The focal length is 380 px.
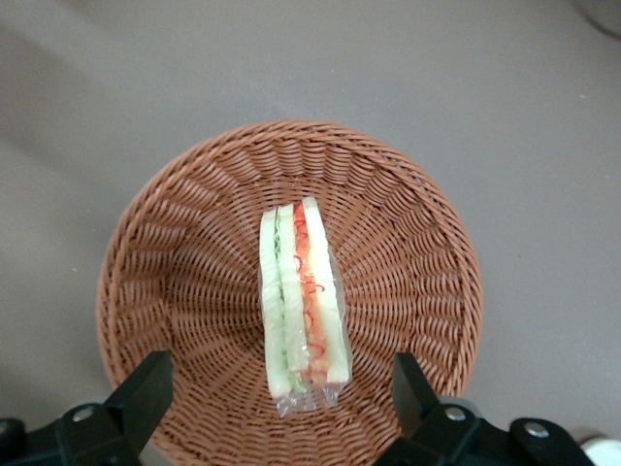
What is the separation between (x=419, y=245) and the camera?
318 mm

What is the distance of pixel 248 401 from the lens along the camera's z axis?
1.077 ft

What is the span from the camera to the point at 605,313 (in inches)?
14.16

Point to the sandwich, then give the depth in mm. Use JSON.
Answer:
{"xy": [302, 302], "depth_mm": 238}

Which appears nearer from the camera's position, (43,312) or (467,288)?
(467,288)

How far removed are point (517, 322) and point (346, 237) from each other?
186 mm

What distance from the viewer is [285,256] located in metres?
0.265

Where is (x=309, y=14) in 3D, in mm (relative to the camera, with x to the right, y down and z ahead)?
(-4, -196, 327)

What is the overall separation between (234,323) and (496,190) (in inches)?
10.45

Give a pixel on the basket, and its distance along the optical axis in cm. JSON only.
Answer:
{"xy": [176, 252], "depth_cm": 32.0}

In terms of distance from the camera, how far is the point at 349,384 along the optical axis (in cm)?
33.3

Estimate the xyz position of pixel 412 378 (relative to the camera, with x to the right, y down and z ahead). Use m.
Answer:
(0.033, 0.046, 0.124)

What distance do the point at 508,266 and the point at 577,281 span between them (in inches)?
2.78

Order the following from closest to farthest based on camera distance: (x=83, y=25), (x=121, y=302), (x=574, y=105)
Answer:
(x=121, y=302)
(x=83, y=25)
(x=574, y=105)

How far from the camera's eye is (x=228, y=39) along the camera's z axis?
32.4 cm

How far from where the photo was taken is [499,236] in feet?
1.144

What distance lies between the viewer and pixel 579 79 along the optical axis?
13.64 inches

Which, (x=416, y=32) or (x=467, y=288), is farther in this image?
(x=416, y=32)

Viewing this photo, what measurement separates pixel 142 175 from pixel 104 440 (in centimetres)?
27.3
